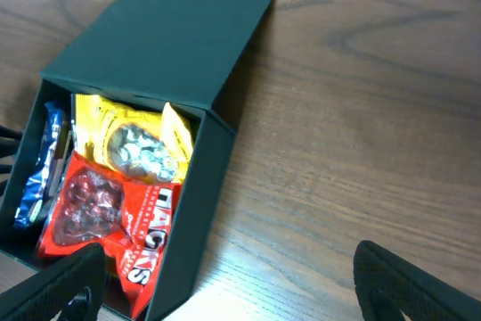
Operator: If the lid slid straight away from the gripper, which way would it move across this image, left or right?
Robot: left
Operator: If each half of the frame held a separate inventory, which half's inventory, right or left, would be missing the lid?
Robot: right
